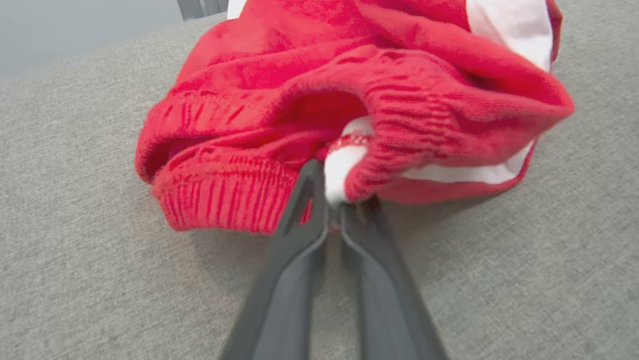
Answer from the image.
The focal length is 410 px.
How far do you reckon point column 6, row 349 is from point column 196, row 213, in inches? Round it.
4 in
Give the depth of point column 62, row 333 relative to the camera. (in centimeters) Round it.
15 cm
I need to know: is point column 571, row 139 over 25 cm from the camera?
Nope
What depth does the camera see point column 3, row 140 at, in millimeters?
230 mm
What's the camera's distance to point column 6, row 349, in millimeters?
147 mm
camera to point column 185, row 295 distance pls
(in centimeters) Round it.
16 cm
